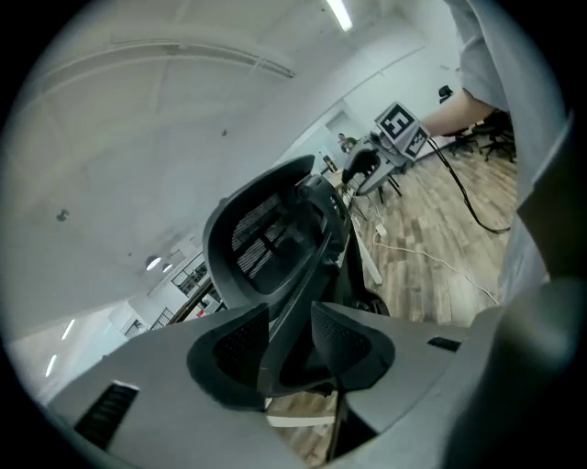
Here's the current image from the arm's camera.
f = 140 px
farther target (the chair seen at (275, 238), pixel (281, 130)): pixel (281, 130)
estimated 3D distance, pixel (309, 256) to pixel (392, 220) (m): 2.0
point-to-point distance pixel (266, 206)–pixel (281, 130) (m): 3.8
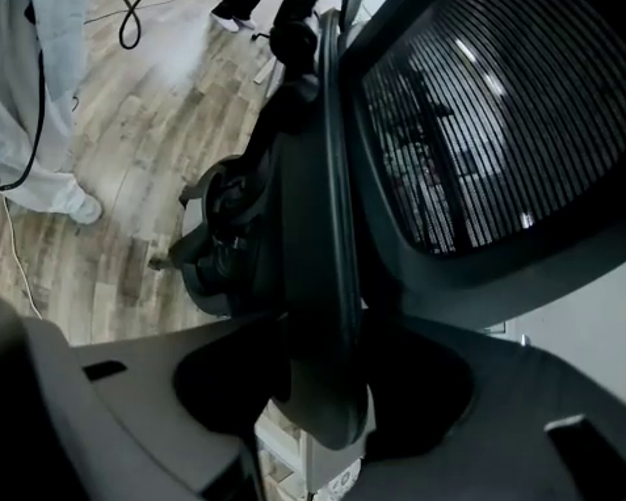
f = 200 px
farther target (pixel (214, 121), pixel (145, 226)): pixel (214, 121)
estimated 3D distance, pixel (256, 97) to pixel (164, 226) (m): 1.2
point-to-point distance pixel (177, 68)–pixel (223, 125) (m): 0.5
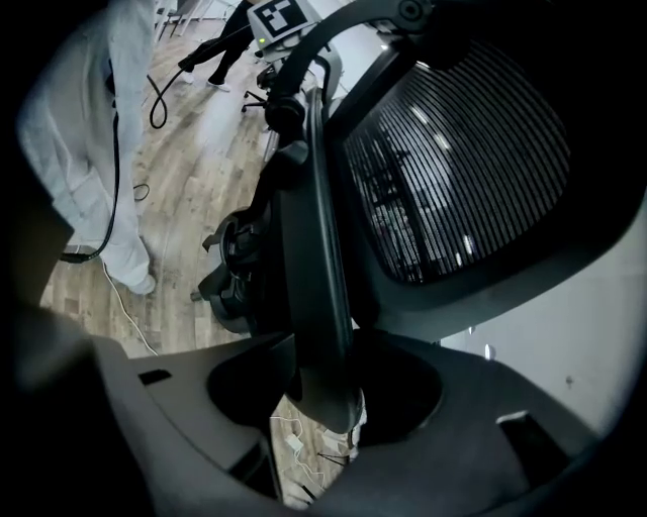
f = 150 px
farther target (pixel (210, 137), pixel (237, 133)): pixel (237, 133)
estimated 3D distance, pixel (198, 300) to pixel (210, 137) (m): 1.3
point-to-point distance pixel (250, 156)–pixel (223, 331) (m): 1.5
